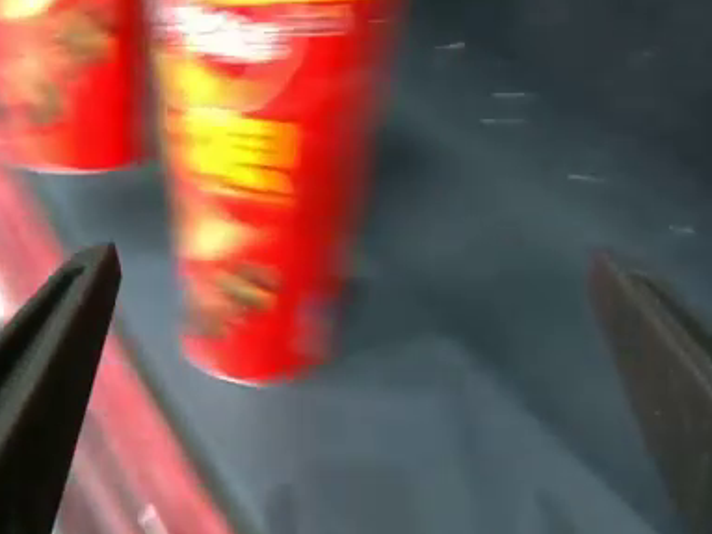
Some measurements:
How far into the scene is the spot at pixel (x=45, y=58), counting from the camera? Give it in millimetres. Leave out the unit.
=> 243
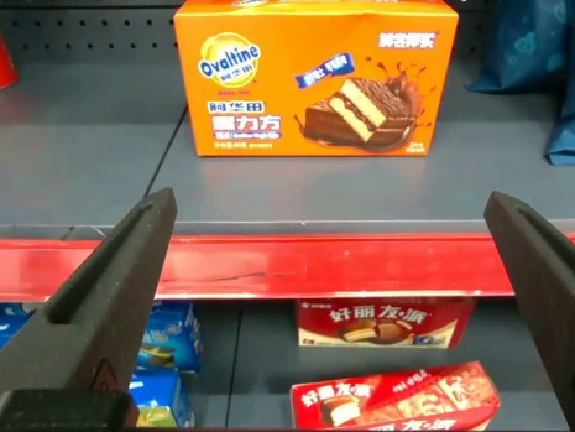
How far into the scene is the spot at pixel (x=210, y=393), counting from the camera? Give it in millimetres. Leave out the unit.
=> 610
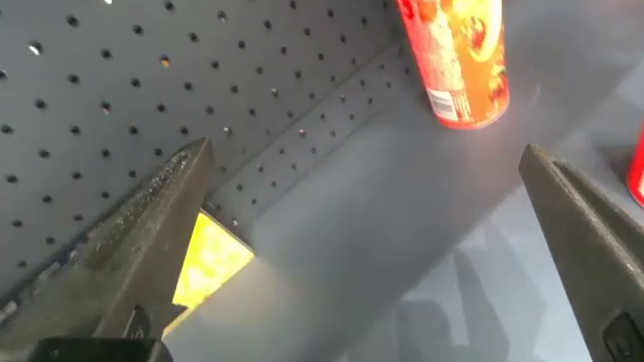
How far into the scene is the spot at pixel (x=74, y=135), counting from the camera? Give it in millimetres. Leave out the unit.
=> 266
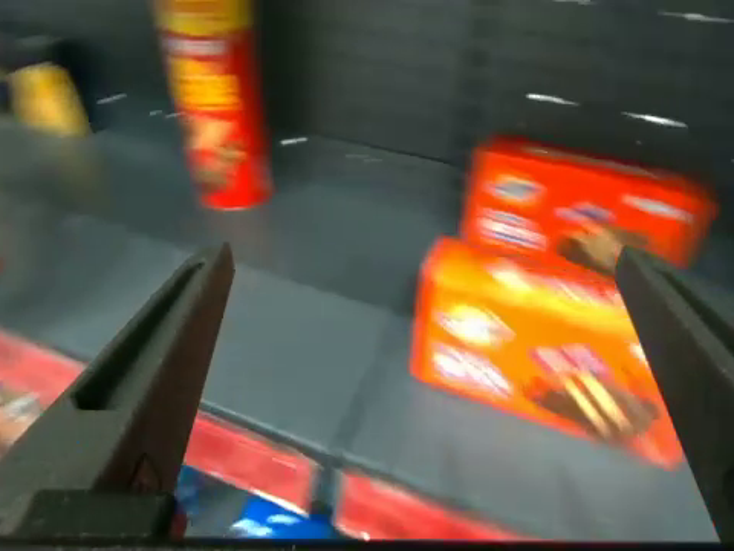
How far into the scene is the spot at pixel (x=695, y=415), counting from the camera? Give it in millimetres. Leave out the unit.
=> 89
